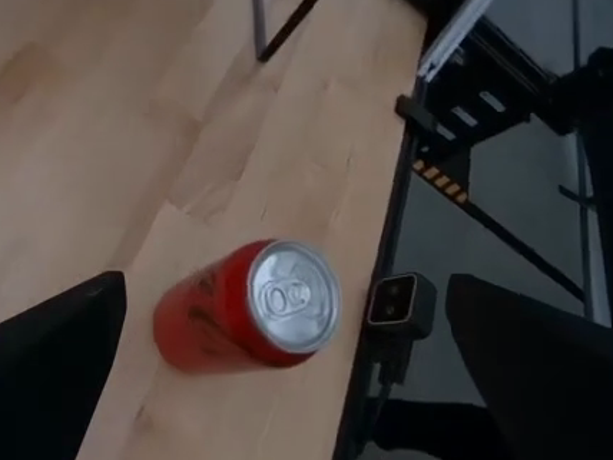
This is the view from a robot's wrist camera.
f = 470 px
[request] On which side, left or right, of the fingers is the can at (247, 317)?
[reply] Left.
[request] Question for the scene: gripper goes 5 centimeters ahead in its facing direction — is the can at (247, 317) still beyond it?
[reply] Yes.
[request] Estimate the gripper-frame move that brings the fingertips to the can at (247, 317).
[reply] Left 1.1 centimeters / down 6.0 centimeters / forward 8.5 centimeters.
